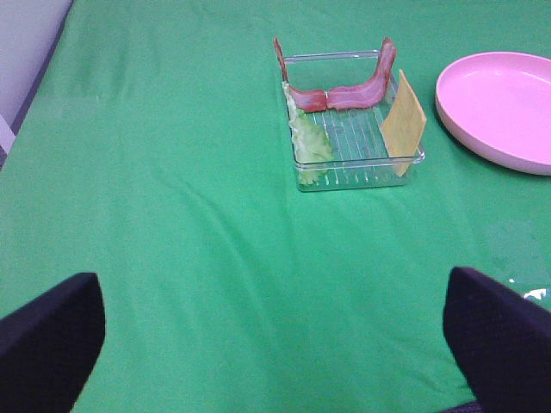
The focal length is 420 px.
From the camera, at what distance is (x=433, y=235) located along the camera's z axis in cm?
42.6

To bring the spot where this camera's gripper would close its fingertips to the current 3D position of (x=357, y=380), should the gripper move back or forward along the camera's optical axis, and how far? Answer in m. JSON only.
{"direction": "forward", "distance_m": 0.218}

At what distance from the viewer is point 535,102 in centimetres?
54.6

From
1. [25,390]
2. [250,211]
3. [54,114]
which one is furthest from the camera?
[54,114]

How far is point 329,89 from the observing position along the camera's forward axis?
57.5cm

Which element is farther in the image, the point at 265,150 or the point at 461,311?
the point at 265,150

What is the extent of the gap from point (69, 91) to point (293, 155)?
338mm

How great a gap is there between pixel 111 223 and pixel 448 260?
0.34m

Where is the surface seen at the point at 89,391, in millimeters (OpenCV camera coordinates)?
(-144, 160, 335)

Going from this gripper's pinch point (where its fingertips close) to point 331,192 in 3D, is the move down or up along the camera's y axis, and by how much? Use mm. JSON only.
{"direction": "up", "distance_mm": 26}

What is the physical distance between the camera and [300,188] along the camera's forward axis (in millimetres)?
465

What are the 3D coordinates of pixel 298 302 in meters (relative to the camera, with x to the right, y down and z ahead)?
(0.022, 0.103, 0.381)

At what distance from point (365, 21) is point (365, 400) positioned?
56.8 centimetres

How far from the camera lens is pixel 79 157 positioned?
0.50 m

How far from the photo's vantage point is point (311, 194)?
46.2cm

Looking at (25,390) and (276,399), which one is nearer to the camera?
(25,390)

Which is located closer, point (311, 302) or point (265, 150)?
point (311, 302)

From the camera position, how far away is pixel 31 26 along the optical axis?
625mm

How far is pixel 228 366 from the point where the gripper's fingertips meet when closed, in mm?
255

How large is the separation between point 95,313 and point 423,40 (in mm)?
657

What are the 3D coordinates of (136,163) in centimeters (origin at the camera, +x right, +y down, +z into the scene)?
(-15.9, -2.8, 49.4)

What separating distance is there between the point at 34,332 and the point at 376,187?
41.3cm

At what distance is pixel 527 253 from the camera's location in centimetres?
41.2

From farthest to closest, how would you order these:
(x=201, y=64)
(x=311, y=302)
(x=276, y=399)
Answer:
(x=201, y=64)
(x=311, y=302)
(x=276, y=399)

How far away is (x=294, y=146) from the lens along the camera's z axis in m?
0.47

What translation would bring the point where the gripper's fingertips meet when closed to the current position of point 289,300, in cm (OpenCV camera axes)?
(1.4, 7.0, 26.2)

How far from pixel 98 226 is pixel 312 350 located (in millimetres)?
247
